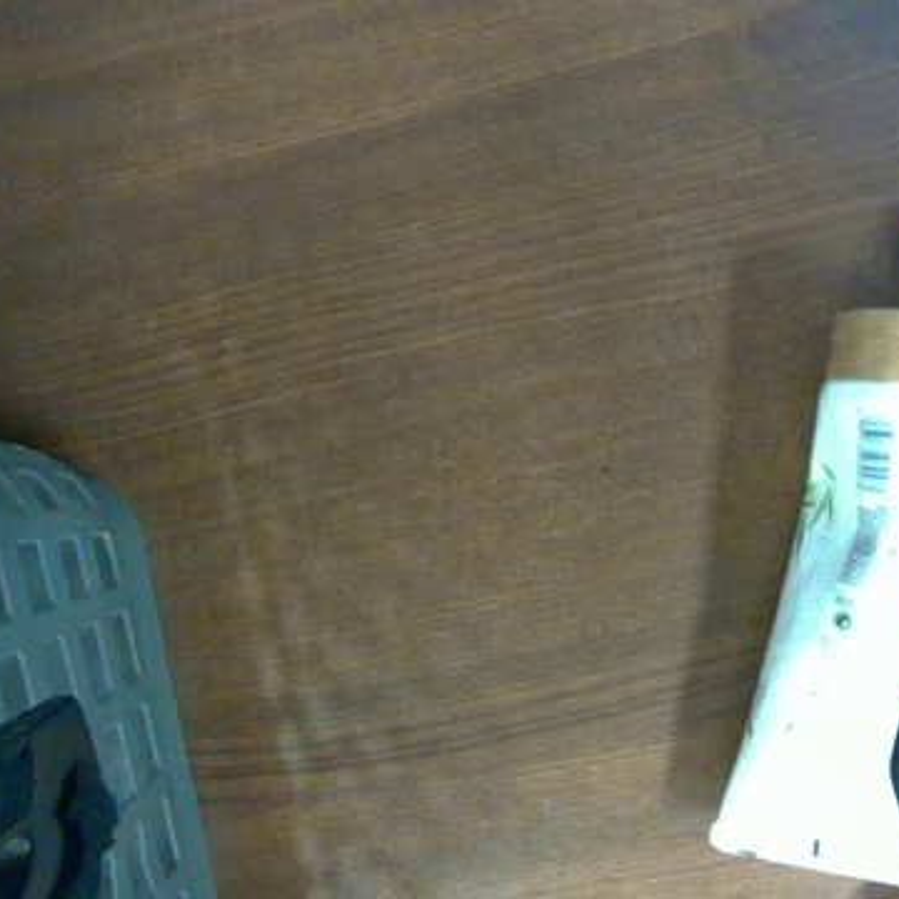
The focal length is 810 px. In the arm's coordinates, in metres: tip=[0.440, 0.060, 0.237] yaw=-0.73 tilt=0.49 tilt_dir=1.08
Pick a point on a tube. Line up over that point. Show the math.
Tube: pixel (810, 815)
Where the gripper would land: (572, 546)
Gap right in the picture ≈ 0.092 m
Gap up in the picture ≈ -0.099 m
Picture right, in the arm's axes = (cos(yaw), sin(yaw)) = (cos(-0.73), sin(-0.73)) = (0.745, -0.667)
Picture up, in the arm's axes = (-sin(yaw), cos(yaw)) = (0.667, 0.745)
Move = gap right × picture right + gap up × picture up = 0.092 × (0.745, -0.667) + (-0.099) × (0.667, 0.745) = (0.003, -0.135) m
New position = tip + move = (0.440, 0.060) + (0.003, -0.135) = (0.443, -0.075) m
Distance to move = √(0.003² + (-0.135)²) = 0.135 m
Already lined up (within 0.02 m)? 0.135 ≥ 0.02, so no
